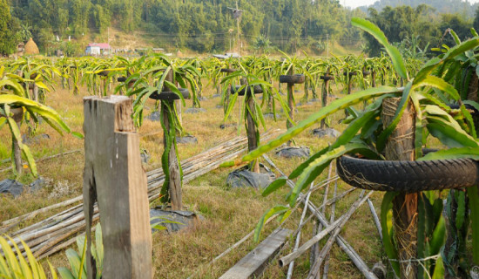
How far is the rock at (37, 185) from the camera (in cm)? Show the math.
Opposite edges: (29, 190), (46, 179)
Actual size ≈ 26.3 cm
Size in the image = sqrt((46 - 29)^2 + (190 - 179)^2) = 20 px
Focal length ≈ 380 px
Distance from the camera = focal length * actual size / size in the image = 380 * 26.3 / 20 = 499.7 cm
